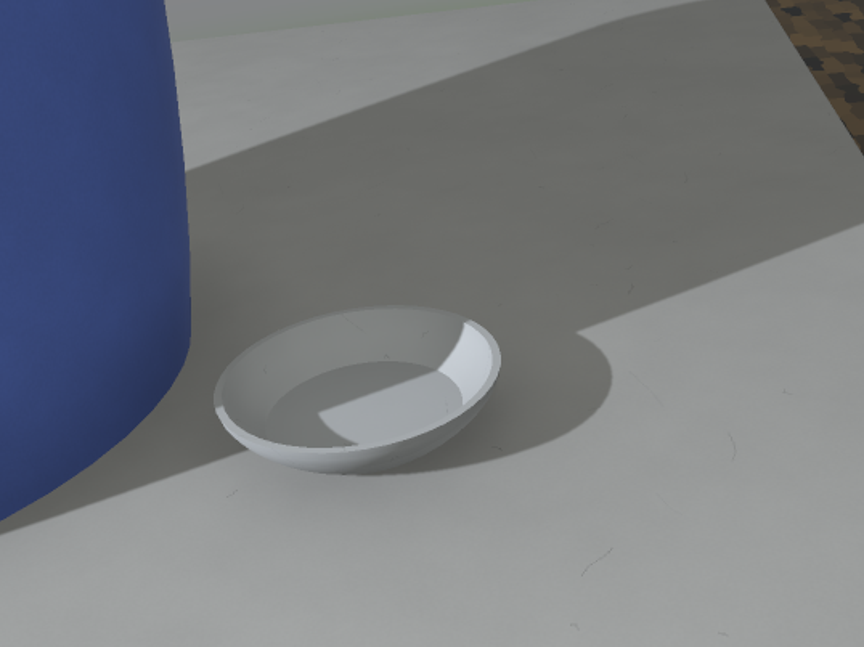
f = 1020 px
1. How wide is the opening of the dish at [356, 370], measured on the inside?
approx. 6.9 cm
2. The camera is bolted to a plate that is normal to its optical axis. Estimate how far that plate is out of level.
approx. 63°
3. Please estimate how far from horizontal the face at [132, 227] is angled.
approx. 82°
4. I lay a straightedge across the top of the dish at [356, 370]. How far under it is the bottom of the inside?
approx. 1.2 cm
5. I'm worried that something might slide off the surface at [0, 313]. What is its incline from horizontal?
approx. 81°
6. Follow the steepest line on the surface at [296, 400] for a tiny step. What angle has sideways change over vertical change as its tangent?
approx. 90°
